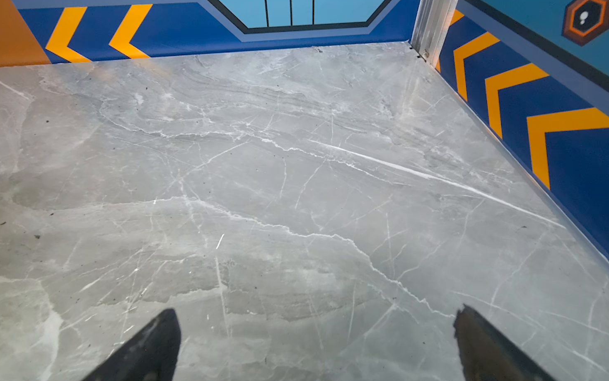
Which of the spot at [299, 124] and the spot at [157, 318] is at the front, depth-wise?
Depth-wise, of the spot at [299, 124] and the spot at [157, 318], the nearer is the spot at [157, 318].
Which of the spot at [492, 360] and the spot at [150, 217] is at the front, depth-wise?
Depth-wise, of the spot at [492, 360] and the spot at [150, 217], the nearer is the spot at [492, 360].
Which of the spot at [21, 183] and the spot at [378, 72] is at the front, depth-wise?
Depth-wise, of the spot at [21, 183] and the spot at [378, 72], the nearer is the spot at [21, 183].
Quick one: depth of the spot at [112, 325]?
Relative to the camera, the spot at [112, 325] sits at a depth of 20.3 cm.
